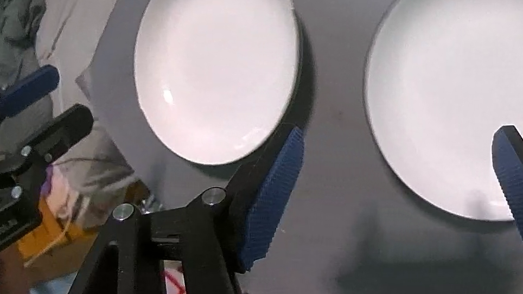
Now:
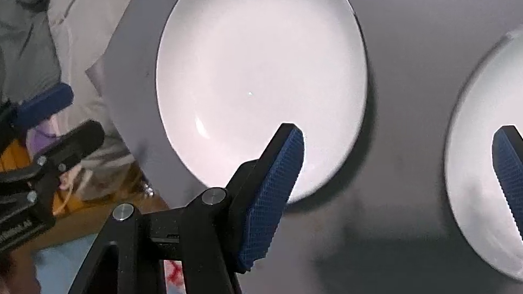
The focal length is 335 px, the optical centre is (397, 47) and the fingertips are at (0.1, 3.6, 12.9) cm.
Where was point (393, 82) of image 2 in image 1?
[327, 50]
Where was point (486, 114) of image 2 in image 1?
[405, 67]
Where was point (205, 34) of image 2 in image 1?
[173, 28]
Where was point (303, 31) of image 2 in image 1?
[251, 17]
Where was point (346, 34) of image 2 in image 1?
[283, 12]
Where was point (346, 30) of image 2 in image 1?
[283, 8]
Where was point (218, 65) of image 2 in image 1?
[185, 55]
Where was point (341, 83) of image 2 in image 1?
[281, 58]
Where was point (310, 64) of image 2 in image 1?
[258, 46]
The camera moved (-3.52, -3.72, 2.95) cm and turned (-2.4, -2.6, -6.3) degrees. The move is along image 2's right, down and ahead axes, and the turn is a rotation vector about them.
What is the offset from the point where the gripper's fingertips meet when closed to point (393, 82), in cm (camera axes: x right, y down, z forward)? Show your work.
Same point in image 1: (327, 50)
Lens distortion: small
Without the rotation = (327, 50) rotated by (2.4, 2.6, 6.3) degrees = (343, 29)
Parallax in y = 29 - 82 = -53 px
Pixels from centre = 29 - 47 = -18 px
Depth = (focal length · move down - pixels from centre · move ahead) / parallax = (335 · (-3.72) - (-18) · 2.95) / (-53) = (-1246.2 - (-53.1)) / (-53) = -1193.1 / (-53) = 22.5 cm
Right of the camera = (x - centre x) · depth / focal length = (393 - 397) · 22.5 / 335 = -0.3 cm
Down from the camera = (y - centre y) · depth / focal length = (82 - 47) · 22.5 / 335 = 2.4 cm
From the fingertips = (right, down, depth) - fingertips = (-0.3, 2.4, 22.5) - (0.1, 3.6, 12.9) = (-0.4, -1.2, 9.6) cm
Between the fingers? no
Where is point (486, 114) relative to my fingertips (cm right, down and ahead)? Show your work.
Same point in image 1: (405, 67)
Lens distortion: small
Without the rotation = (405, 67) rotated by (2.4, 2.6, 6.3) degrees = (419, 55)
Parallax in x = 419 - 486 = -67 px
Pixels from centre = 419 - 397 = 22 px
Depth = (focal length · move right - pixels from centre · move ahead) / parallax = (335 · (-3.52) - 22 · 2.95) / (-67) = (-1179.2 - 64.9) / (-67) = -1244.1 / (-67) = 18.6 cm
Right of the camera ≈ 5.1 cm
Down from the camera ≈ 3.8 cm
From the fingertips = (right, down, depth) - fingertips = (5.1, 3.8, 18.6) - (0.1, 3.6, 12.9) = (5.0, 0.2, 5.7) cm
Between the fingers? no
